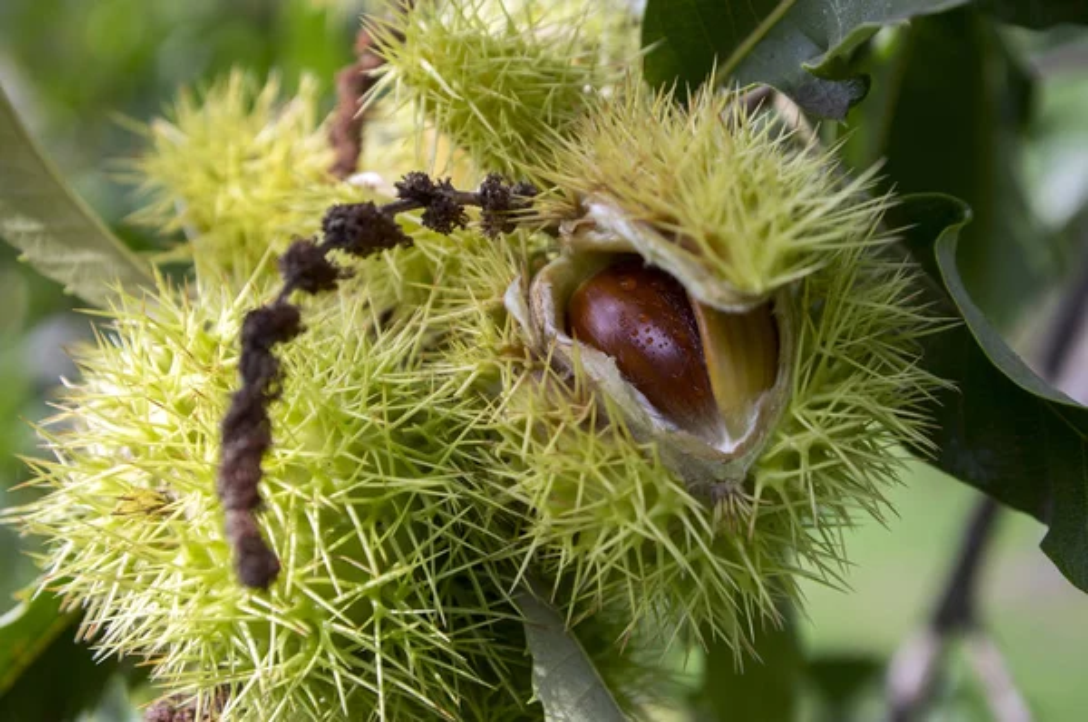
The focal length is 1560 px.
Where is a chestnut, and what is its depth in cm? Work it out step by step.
Pixel: (648, 338)
Endpoints: (599, 271), (713, 423)
Size in the image = sqrt((713 - 599)**2 + (423 - 271)**2) = 190 px
Real size ~ 2.7 cm
Depth = focal length * real size / size in the image = 1560 * 2.7 / 190 = 22.2 cm
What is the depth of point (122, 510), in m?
0.221
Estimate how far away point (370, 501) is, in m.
0.216
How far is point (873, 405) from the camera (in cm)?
21.1
